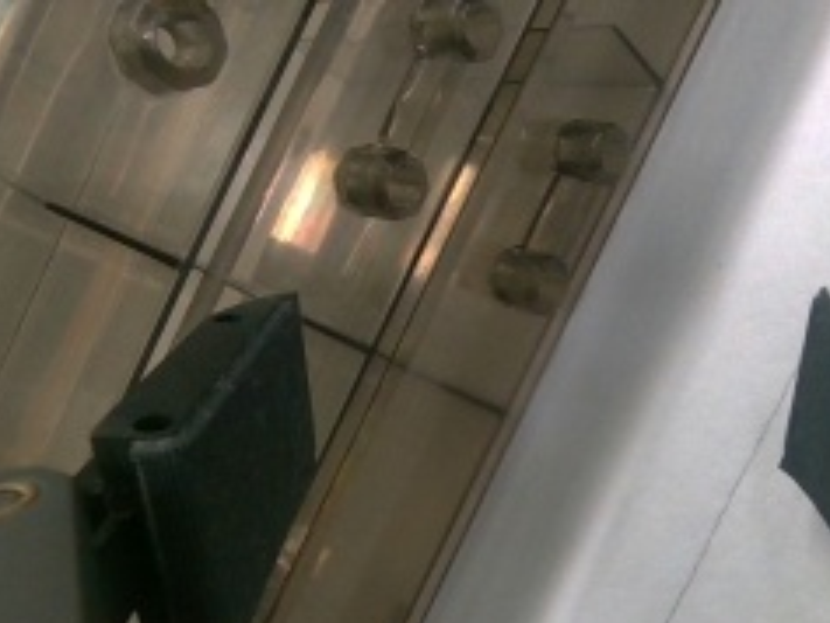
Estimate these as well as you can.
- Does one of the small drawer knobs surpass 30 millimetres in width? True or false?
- False.
